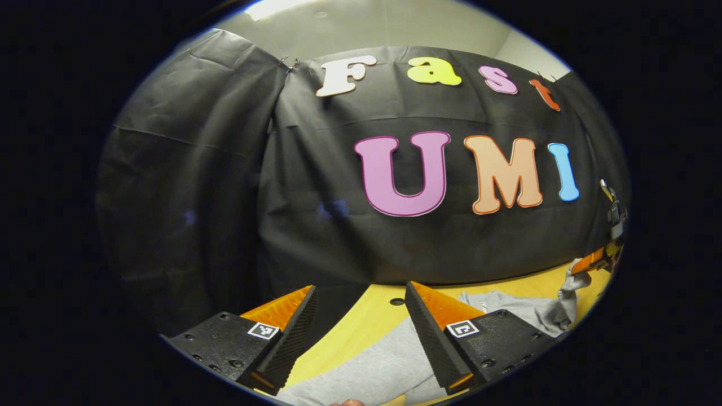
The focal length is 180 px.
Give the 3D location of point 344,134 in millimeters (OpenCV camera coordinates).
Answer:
(-63, -320, 665)

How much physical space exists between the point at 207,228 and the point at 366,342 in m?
0.55

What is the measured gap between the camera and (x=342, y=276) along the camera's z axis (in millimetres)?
673

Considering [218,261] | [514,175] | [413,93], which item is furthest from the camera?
[413,93]

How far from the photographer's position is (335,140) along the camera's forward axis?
2.207 feet

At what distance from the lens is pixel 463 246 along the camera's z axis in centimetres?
54.8

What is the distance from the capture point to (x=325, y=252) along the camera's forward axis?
2.213 feet

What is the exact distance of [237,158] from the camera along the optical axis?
49.9cm

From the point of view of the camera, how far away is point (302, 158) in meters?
0.68

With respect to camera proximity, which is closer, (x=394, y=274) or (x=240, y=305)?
(x=240, y=305)

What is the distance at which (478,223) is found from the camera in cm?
52.6

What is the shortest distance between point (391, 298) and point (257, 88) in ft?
3.62

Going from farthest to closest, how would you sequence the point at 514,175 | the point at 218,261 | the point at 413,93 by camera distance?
the point at 413,93 > the point at 514,175 > the point at 218,261

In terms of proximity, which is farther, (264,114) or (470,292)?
(264,114)

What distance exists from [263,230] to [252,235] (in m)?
0.06

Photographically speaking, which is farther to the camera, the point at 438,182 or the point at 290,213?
the point at 290,213

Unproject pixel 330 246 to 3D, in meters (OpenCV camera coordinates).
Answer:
(-0.113, 0.181, 0.675)

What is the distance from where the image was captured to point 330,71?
708 millimetres

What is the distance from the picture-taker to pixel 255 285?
0.54 m

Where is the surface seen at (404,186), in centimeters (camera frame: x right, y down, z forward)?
(15.2, -7.5, 60.7)

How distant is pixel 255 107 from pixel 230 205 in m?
0.47

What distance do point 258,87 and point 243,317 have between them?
899 millimetres

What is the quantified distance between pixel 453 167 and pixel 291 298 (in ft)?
2.05
